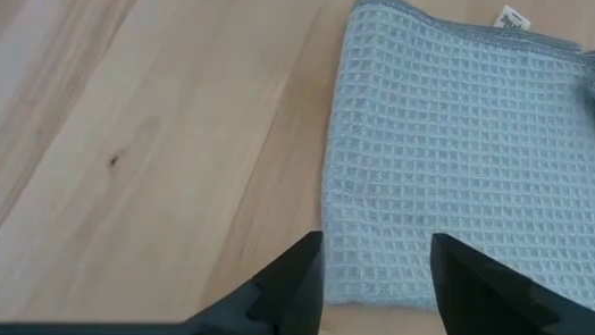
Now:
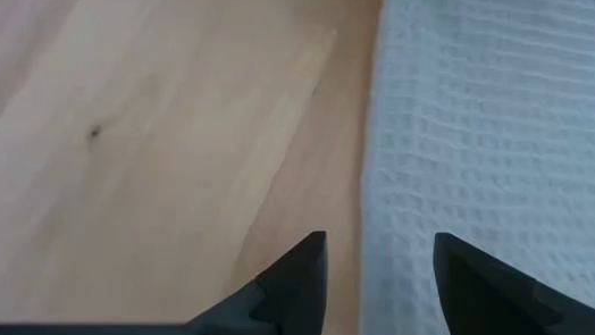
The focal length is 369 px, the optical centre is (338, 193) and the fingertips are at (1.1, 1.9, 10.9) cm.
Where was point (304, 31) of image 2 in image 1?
[265, 75]
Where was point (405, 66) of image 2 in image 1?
[357, 93]
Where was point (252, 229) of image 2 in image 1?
[228, 238]
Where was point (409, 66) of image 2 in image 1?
[359, 93]
